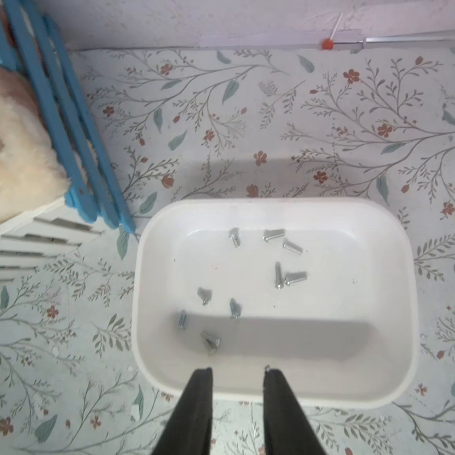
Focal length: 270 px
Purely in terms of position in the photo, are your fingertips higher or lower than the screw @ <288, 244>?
Lower.

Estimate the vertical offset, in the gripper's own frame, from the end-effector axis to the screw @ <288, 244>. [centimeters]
Down 5.7 cm.

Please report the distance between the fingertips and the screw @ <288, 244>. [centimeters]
~21.8 cm.

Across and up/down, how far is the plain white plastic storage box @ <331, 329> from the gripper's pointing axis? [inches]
Right 3.9 in and down 4.9 in.

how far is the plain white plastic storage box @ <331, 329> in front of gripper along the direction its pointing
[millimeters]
~151 mm.

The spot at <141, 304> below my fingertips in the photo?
No.

